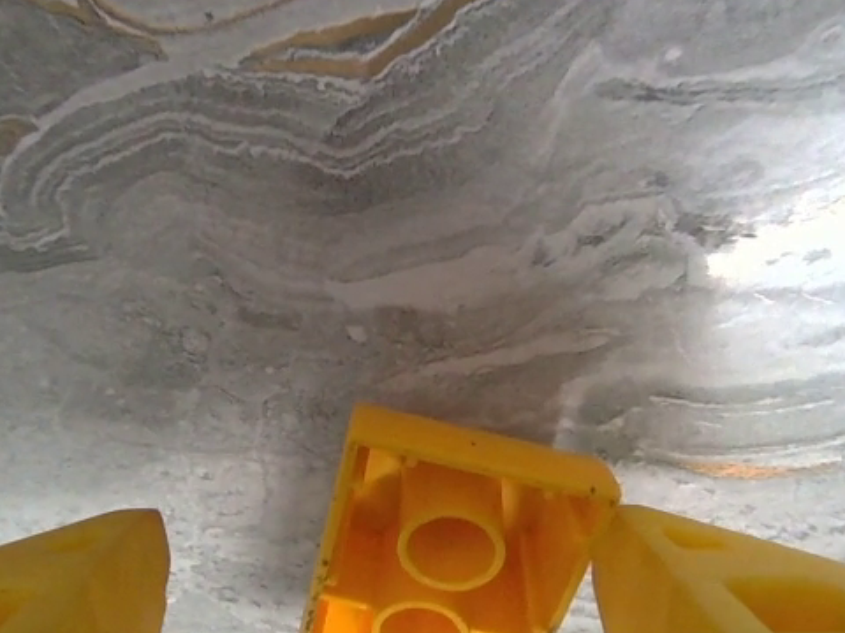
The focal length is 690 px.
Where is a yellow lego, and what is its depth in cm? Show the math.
Location: (458, 533)
Endpoints: (320, 554), (563, 612)
Size in pixels = √((563 - 320)² + (612 - 554)²) = 250 px
Actual size ≈ 3.2 cm
Distance = focal length × actual size / size in pixels = 690 × 3.2 / 250 = 8.8 cm
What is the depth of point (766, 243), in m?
0.087
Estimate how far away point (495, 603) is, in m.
0.093
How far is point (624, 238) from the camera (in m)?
0.088
